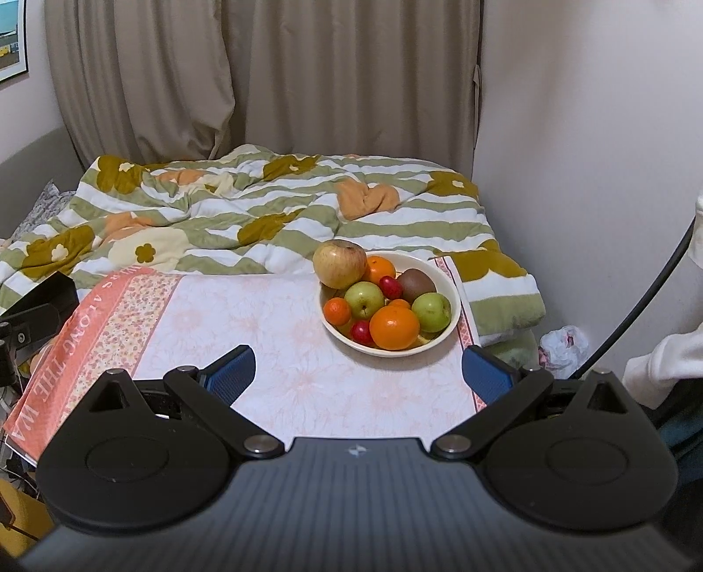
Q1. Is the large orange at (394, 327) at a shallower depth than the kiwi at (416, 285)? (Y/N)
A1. Y

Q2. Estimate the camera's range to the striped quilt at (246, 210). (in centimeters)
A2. About 107.8 centimeters from the camera.

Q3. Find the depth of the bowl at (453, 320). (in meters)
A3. The depth is 0.419 meters.

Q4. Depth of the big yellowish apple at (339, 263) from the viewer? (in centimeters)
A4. About 43.1 centimeters from the camera.

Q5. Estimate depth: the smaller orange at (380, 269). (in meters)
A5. 0.479 meters.

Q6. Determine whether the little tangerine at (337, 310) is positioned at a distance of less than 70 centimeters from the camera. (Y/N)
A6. Y

